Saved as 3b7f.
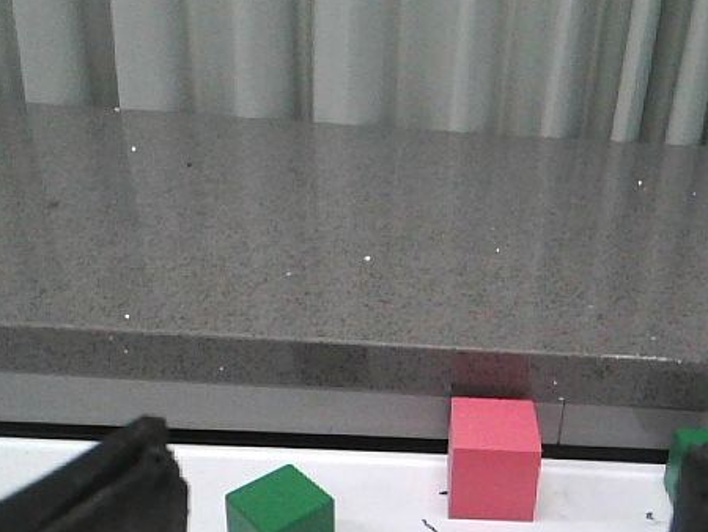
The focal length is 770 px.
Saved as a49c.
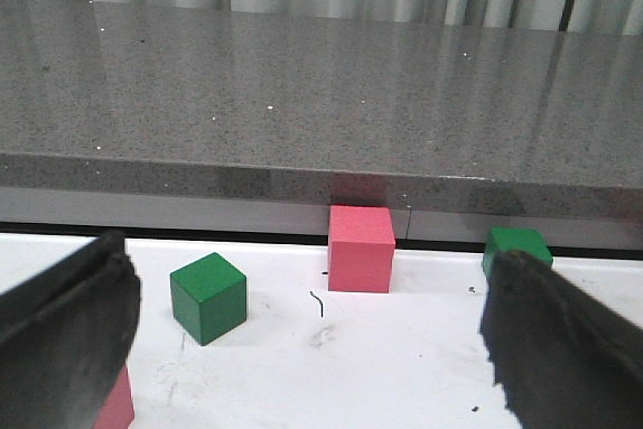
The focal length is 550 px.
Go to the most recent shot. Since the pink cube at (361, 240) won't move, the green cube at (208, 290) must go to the right in the image to meet it.
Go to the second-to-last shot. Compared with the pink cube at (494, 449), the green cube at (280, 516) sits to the left in the photo.
